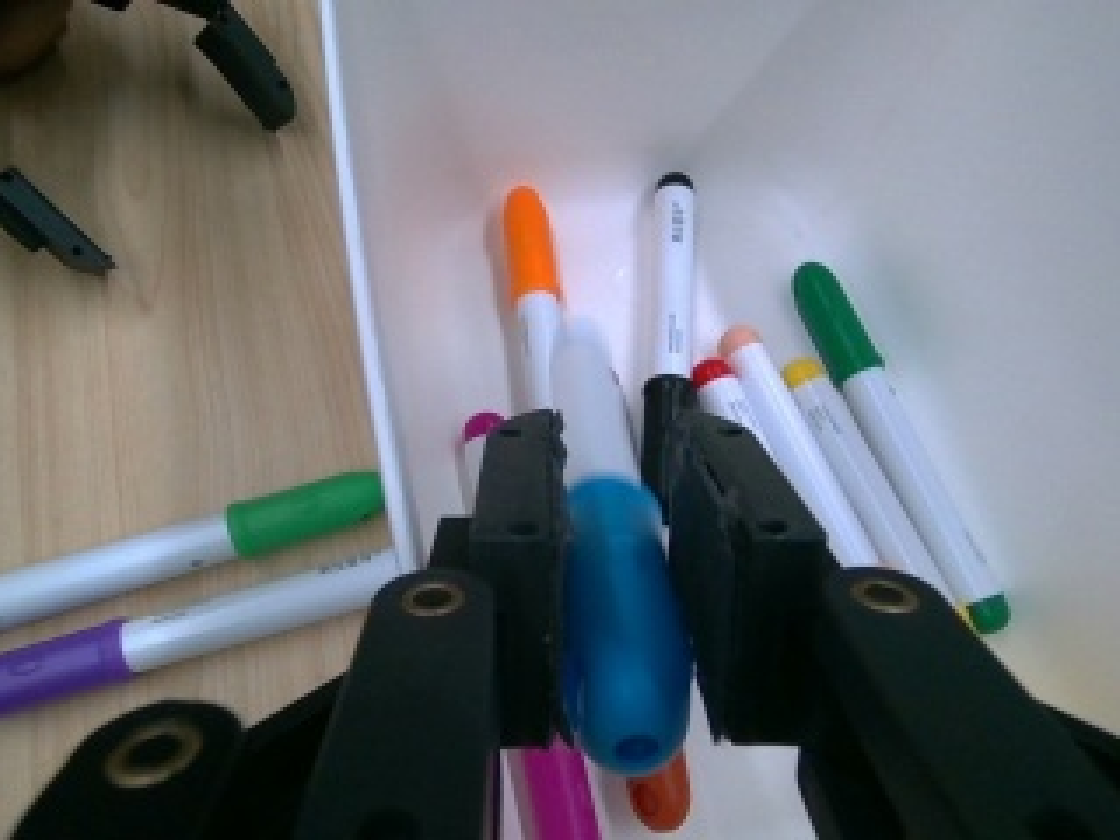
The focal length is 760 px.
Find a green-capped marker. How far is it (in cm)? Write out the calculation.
Position in the image: (834, 323)
Opposite edges: (801, 266), (1000, 628)
Apparent size = √((1000 − 801)² + (628 − 266)²) = 413 px
Real size ≈ 13.3 cm
Distance = focal length × real size ÷ apparent size = 760 × 13.3 ÷ 413 = 24.5 cm
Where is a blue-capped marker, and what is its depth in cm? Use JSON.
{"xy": [628, 656], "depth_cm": 8.6}
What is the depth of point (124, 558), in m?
0.212
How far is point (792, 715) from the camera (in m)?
0.078
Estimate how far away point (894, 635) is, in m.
0.064
